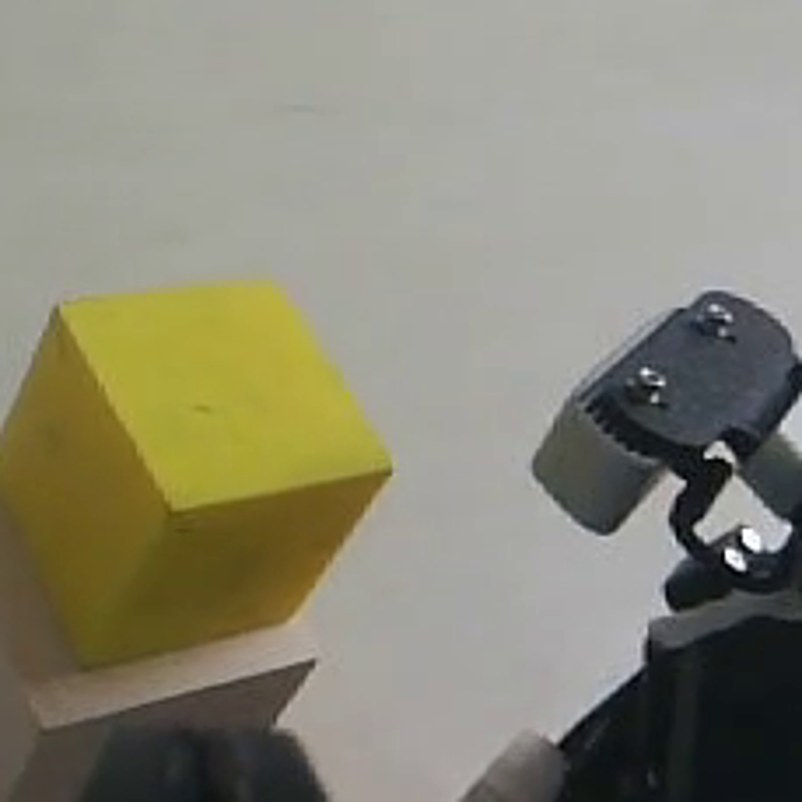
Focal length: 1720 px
[request] To tow the yellow cube seen at (190, 460) further from the centre of the photo, which side of it should the rope be tied to, left or right?
1. right
2. left
[reply] 2
[request] Within the frame, could more equal-width items be lined up side by side to the right of the yellow cube seen at (190, 460) than to its left?
1. yes
2. no
[reply] 1
